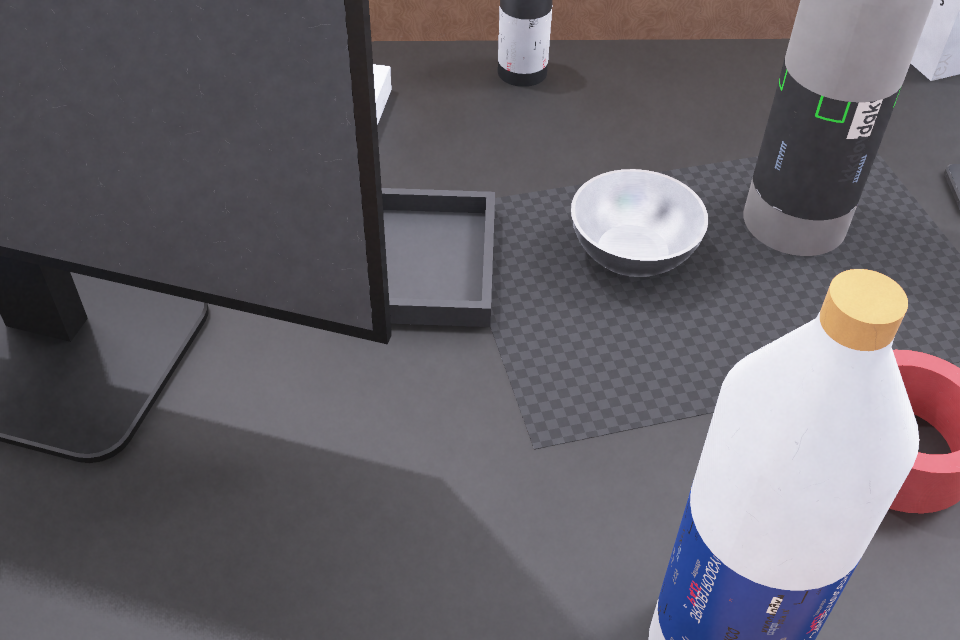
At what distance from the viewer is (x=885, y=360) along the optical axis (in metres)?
0.422

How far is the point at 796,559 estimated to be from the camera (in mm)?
475

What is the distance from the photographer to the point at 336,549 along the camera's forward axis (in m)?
0.681

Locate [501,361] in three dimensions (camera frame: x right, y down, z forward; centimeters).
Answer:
(1.6, 3.1, 79.1)

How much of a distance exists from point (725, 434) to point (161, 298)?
1.664 ft

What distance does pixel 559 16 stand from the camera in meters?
1.248

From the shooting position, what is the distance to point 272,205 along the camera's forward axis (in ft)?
1.973

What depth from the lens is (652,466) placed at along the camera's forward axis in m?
0.729

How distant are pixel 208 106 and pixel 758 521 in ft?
1.150

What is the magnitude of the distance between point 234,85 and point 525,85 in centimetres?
52.7

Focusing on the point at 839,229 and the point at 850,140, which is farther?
the point at 839,229

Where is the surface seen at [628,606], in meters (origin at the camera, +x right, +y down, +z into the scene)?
(0.093, 0.180, 0.657)

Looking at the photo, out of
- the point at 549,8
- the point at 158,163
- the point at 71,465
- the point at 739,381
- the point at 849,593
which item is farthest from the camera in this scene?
the point at 549,8

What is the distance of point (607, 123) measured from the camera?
0.993m

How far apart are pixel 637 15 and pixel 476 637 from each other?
84.8cm

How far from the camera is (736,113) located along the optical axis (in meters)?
1.007

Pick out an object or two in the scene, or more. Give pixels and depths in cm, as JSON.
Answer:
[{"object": "bottle", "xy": [794, 474], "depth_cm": 43.9}, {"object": "tray", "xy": [439, 256], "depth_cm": 86.2}]

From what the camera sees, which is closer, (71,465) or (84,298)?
(71,465)
